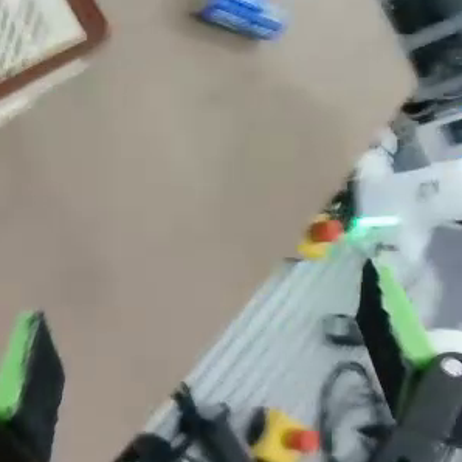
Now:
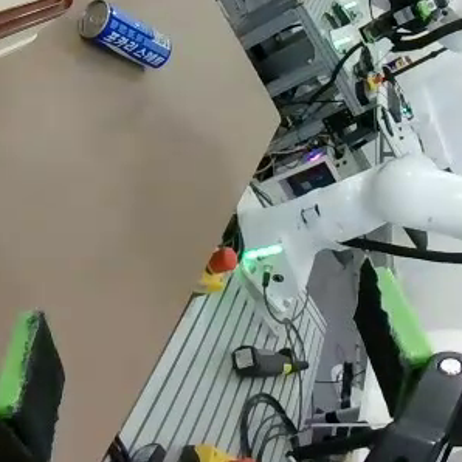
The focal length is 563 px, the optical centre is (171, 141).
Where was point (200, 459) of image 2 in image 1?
[267, 425]
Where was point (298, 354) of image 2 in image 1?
hidden
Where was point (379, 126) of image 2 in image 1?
out of view
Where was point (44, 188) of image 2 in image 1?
[131, 168]
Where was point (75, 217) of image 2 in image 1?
[161, 195]
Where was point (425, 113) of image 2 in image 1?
out of view
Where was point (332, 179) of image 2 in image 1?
out of view
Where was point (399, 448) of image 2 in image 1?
on the gripper
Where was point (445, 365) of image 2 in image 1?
on the gripper
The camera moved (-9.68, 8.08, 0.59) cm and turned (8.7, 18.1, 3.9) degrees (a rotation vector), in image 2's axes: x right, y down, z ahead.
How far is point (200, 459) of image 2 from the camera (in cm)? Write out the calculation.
Match in image 1: (267, 425)
Lens distortion: too large to triangulate
Depth ≈ 70.2 cm
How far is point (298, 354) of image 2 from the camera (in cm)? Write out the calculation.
Match in image 1: hidden, so can't triangulate
Depth ≈ 109.1 cm
